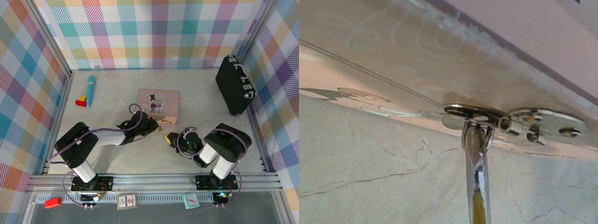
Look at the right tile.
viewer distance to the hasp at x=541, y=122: 0.081 meters
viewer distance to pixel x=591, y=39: 0.069 meters
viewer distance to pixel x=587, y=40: 0.067 meters
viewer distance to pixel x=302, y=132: 0.120 meters
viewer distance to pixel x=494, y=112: 0.082 meters
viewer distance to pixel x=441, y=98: 0.081 meters
